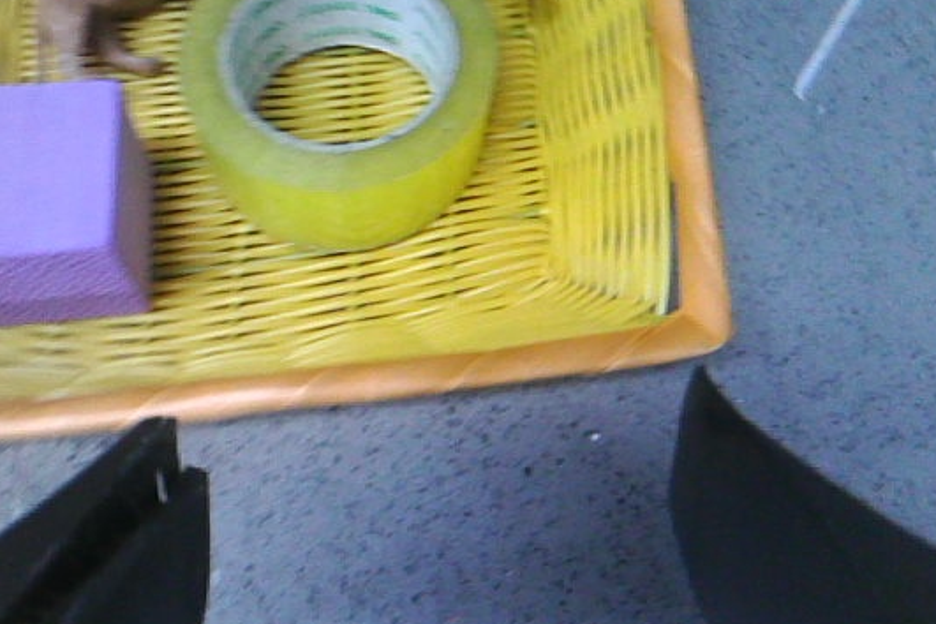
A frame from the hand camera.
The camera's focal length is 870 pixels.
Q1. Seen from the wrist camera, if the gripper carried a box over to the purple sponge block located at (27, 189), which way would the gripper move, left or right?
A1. Left.

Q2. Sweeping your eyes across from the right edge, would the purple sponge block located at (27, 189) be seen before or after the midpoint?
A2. After.

